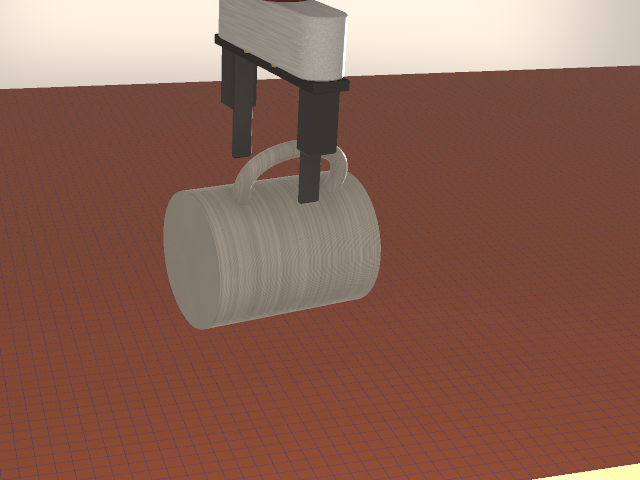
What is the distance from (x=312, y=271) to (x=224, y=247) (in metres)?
0.058

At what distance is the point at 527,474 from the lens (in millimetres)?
2377

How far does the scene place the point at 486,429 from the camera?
8.308 ft

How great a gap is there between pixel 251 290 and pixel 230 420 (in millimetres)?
1894

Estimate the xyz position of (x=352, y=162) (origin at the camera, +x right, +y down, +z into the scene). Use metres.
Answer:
(0.114, -0.272, 4.187)

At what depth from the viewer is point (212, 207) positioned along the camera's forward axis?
664 millimetres

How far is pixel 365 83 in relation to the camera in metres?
5.229

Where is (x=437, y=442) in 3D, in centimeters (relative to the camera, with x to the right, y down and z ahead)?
(24.4, 42.0, 247.5)

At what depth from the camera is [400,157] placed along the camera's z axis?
13.988ft

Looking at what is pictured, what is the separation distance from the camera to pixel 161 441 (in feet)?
7.982

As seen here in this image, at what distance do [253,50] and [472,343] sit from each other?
2.309 m

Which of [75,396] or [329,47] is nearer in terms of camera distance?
[329,47]

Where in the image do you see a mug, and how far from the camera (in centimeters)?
(270,243), 66.7 centimeters

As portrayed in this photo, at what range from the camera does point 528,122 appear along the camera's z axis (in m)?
4.760

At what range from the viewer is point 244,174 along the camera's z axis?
660 mm

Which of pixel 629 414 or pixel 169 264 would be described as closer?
pixel 169 264

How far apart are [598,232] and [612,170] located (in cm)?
64.7

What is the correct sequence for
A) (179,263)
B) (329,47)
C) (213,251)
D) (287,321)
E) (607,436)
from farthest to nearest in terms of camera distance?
(287,321) > (607,436) > (179,263) > (213,251) > (329,47)
